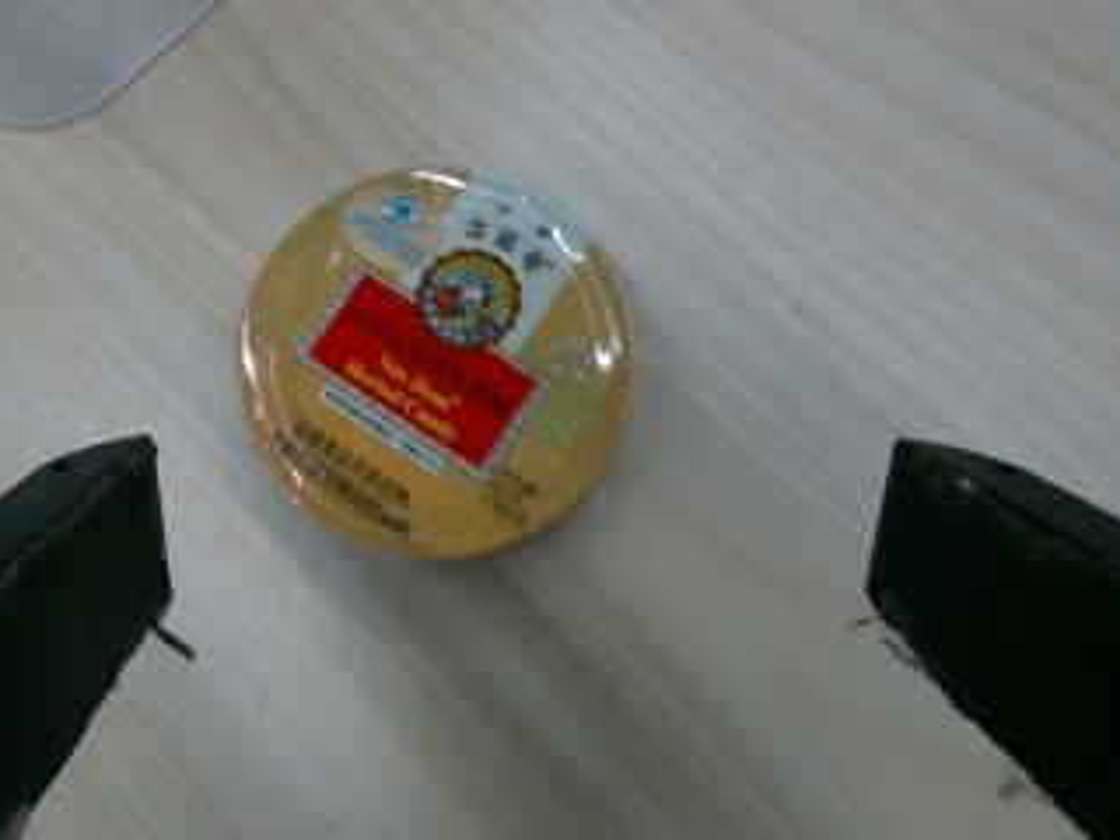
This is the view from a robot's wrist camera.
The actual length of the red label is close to 4 cm.
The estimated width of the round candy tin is 7 cm.
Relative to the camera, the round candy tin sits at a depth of 14 cm.
